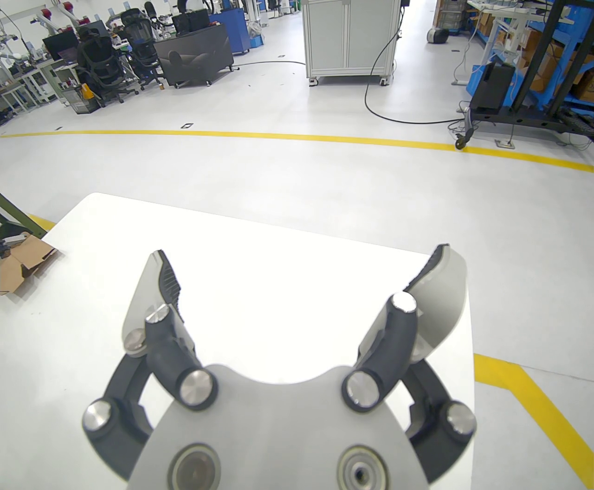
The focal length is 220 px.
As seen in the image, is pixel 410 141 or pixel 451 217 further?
pixel 410 141

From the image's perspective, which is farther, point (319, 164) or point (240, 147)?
point (240, 147)

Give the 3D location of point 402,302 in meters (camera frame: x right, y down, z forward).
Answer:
(0.039, 0.023, 0.075)

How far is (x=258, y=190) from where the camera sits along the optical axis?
1460 mm

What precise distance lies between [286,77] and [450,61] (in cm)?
227.1

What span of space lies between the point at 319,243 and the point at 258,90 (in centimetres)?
279.4

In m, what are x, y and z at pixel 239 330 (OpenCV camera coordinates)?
(-0.082, 0.156, 0.365)

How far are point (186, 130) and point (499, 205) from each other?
2.544 meters

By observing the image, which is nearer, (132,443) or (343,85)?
(132,443)

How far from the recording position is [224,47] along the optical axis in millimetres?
2860

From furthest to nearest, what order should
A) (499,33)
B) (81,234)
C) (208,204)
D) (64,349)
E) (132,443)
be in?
(499,33), (208,204), (81,234), (64,349), (132,443)

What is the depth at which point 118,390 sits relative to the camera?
0.068m

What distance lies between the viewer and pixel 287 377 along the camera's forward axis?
313 mm

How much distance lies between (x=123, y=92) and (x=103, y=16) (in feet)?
7.531

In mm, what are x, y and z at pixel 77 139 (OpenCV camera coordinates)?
(-2398, -1098, 2377)

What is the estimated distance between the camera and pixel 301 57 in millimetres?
3313

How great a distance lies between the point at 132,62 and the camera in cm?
305.3

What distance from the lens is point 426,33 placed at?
3923mm

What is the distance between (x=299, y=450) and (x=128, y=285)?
0.524m

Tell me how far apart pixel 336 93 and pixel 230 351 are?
2716 mm

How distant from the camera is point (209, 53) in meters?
2.652

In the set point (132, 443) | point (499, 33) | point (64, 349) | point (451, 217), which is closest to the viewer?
point (132, 443)

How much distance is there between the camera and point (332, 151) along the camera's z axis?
65.27 inches
